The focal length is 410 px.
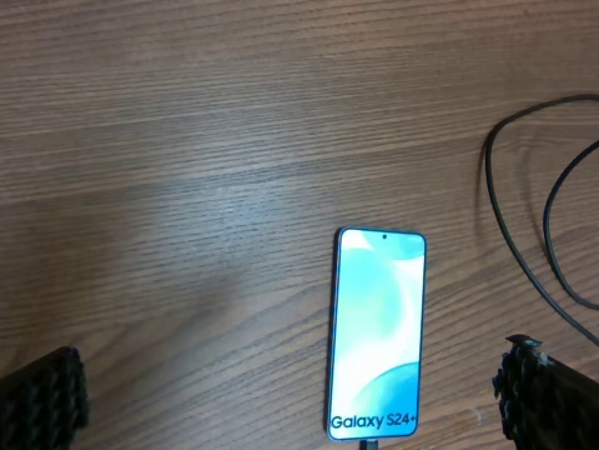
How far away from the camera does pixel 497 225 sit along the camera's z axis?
14.21 inches

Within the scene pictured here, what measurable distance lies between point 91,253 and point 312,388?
0.602ft

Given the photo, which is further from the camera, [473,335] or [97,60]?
[473,335]

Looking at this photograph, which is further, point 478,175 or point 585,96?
point 585,96

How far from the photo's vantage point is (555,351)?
37.7cm

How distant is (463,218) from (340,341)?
0.151 metres

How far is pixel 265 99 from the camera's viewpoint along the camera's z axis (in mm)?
299

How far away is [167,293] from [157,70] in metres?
0.153

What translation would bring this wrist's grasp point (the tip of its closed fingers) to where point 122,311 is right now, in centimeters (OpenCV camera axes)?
(-11.2, 2.4, 16.8)

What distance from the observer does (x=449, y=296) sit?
1.125 feet

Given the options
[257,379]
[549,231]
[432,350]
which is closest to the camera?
[257,379]

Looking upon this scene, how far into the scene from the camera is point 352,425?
0.989ft

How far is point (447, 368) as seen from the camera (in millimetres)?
340

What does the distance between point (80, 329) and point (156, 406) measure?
7.2 centimetres

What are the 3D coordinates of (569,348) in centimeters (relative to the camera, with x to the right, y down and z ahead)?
(24.8, 11.3, 38.2)

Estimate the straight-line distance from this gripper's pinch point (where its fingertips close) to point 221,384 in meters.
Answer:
0.208

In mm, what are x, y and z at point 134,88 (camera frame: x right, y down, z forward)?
(-113, -93, 270)

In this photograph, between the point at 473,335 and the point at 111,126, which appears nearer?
the point at 111,126

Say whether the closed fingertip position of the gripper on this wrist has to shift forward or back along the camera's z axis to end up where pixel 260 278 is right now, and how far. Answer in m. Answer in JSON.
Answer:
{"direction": "forward", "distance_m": 0.198}

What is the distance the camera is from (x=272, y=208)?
298mm

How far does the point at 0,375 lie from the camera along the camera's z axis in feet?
0.785

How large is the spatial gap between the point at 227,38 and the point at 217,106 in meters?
0.052

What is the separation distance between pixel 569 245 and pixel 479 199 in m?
0.108

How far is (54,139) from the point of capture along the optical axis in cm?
25.3

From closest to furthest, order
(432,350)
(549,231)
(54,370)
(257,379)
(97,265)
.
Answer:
1. (54,370)
2. (97,265)
3. (257,379)
4. (432,350)
5. (549,231)

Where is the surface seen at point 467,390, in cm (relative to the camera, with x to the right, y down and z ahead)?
(14.0, 13.9, 34.5)

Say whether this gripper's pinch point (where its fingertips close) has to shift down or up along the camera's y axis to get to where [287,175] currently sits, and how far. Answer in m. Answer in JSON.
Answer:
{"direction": "up", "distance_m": 0.071}
